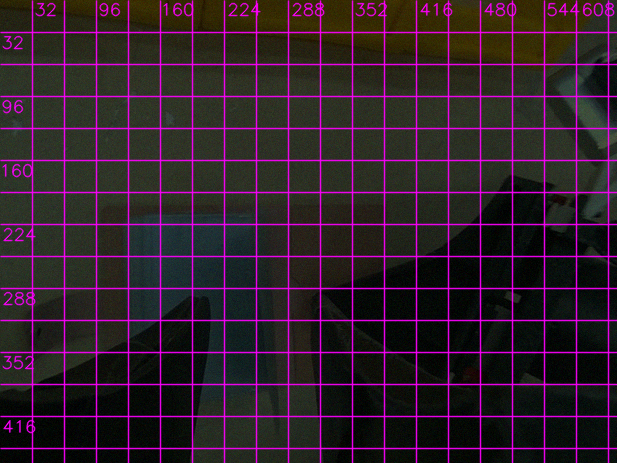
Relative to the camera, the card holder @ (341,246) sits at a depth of 10.1 inches.
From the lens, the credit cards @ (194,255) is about 8.6 inches away.
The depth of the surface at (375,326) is 8.2 inches.
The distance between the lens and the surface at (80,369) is 3.0 inches.
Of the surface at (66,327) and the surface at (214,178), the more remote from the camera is the surface at (214,178).
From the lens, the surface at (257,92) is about 9.3 inches away.
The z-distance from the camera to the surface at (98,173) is 7.9 inches.
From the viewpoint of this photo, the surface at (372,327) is 8.3 inches away.
